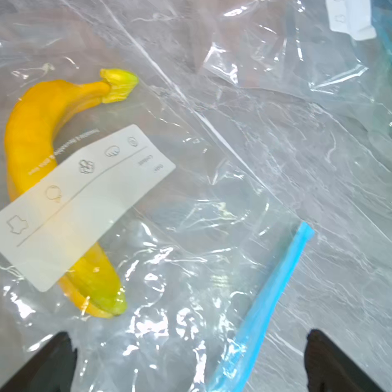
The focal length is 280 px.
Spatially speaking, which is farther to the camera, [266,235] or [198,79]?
[198,79]

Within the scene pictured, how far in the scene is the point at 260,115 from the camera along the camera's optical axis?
324 mm

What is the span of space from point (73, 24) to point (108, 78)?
11.1cm

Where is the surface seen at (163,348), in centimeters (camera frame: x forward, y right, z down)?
(22.9, -2.6, 11.4)

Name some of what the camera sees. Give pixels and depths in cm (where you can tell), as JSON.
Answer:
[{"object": "white label", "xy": [77, 201], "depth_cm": 18.4}, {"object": "banana", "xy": [33, 127], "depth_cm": 20.2}, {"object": "blue zip strip", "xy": [266, 287], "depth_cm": 26.1}, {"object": "zip-top bag", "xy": [168, 209], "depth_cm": 26.5}, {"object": "empty bag", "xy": [297, 50]}]

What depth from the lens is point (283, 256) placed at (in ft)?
0.898

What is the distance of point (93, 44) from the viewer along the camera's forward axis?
0.307m

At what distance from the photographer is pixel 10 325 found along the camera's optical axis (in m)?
0.212

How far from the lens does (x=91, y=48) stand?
30.4 cm

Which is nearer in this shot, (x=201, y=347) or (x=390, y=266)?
(x=201, y=347)

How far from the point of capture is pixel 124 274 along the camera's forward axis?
24.0 cm

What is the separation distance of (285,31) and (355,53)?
0.246 ft

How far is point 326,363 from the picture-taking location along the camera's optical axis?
0.085 m

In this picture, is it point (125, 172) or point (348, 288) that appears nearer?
point (125, 172)

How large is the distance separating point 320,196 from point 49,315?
10.89 inches

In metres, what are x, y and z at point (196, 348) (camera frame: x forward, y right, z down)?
(0.233, 0.000, 0.117)

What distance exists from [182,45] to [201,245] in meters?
0.226

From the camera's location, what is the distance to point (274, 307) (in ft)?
0.843
